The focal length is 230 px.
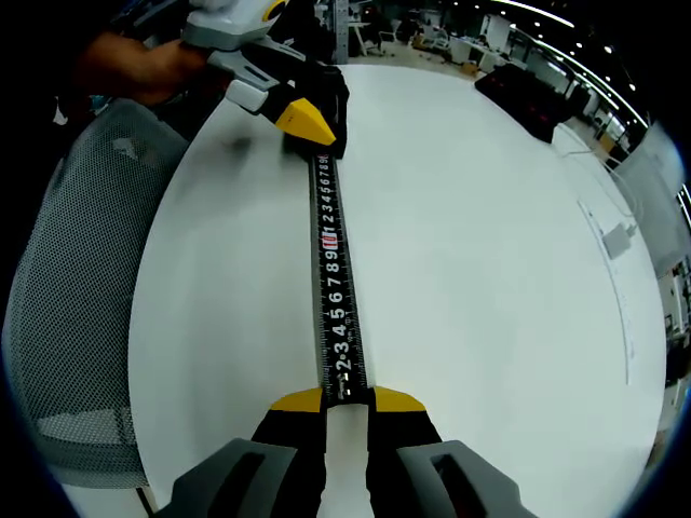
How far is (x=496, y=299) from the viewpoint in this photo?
146mm

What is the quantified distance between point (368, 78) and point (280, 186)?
28.7cm

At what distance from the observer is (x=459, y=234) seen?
0.545 ft

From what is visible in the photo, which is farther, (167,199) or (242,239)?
(167,199)

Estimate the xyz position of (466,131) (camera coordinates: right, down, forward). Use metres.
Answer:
(0.154, -0.186, 0.225)

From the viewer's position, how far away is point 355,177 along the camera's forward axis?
18.7 cm

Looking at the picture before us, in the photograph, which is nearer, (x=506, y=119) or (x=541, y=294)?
(x=541, y=294)

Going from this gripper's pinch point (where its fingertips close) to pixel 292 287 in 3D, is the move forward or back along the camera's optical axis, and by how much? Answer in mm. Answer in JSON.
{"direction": "forward", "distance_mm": 25}

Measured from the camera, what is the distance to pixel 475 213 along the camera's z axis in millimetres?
175

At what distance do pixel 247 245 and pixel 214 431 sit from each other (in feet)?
0.47

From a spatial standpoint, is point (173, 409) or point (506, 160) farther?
point (506, 160)

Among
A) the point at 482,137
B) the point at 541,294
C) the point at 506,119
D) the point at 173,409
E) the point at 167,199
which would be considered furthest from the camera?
the point at 506,119

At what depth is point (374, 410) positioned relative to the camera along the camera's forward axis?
0.08 m

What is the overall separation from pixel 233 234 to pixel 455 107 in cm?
34.8

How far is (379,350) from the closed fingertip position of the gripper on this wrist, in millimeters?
24

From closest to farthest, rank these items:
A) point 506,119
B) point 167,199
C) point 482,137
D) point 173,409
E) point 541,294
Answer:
point 173,409 < point 541,294 < point 167,199 < point 482,137 < point 506,119

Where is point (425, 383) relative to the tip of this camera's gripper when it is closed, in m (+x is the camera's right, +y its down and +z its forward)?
(0.045, 0.007, 0.001)

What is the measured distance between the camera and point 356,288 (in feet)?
0.49

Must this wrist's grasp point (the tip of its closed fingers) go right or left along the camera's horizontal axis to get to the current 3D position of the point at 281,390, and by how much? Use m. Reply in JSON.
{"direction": "left", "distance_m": 0.046}

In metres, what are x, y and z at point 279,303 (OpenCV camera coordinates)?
(-0.046, 0.019, 0.146)

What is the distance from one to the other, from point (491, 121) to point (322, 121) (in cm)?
28.5

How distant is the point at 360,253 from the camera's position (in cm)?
16.0

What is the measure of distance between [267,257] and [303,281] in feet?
0.11

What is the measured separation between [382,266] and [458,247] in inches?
2.50

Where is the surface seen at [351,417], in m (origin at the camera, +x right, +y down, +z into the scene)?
(0.002, 0.086, 0.119)

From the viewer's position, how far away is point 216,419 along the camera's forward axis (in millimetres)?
114

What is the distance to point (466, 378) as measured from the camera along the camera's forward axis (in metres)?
0.13
